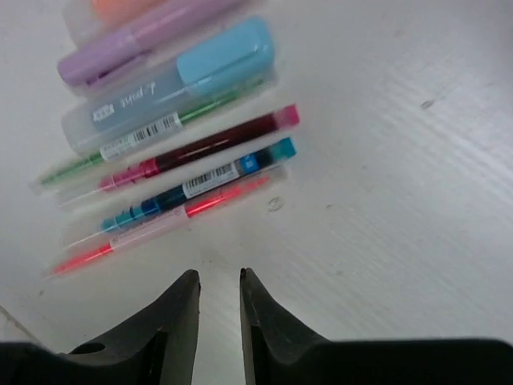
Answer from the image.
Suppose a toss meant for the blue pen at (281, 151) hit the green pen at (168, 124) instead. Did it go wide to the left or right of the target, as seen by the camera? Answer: left
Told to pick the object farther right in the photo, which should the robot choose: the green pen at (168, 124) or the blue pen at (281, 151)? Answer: the blue pen
